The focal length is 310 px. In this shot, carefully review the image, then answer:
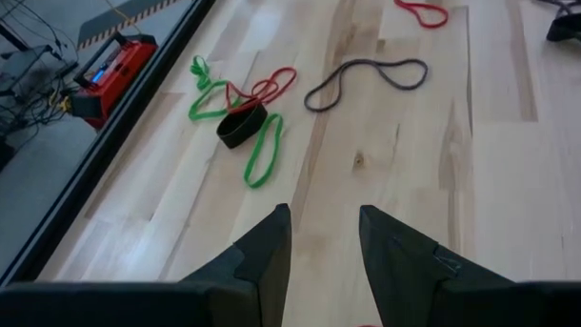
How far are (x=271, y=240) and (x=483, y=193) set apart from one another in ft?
0.621

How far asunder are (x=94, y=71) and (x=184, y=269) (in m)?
1.604

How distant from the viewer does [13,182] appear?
1.883m

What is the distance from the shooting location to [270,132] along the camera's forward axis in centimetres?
30.1

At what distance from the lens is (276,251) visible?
0.242 ft

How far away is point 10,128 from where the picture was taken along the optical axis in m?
2.242

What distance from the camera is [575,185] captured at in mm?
192

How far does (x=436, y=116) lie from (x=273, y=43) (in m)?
0.220

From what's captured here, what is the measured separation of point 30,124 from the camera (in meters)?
2.218

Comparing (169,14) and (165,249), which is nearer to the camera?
(165,249)

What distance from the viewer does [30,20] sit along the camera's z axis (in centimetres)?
291.8

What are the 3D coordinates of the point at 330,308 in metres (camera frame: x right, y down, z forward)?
(0.026, 0.094, 0.199)

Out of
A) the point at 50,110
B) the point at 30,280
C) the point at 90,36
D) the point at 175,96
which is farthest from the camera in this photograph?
the point at 90,36

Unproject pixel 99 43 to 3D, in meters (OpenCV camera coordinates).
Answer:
(-1.606, -1.010, 2.612)

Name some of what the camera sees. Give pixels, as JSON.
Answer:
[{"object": "black band", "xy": [240, 127]}]

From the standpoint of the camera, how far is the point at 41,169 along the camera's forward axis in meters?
1.877

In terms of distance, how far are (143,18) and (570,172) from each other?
3.074 m

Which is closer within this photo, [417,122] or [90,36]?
[417,122]
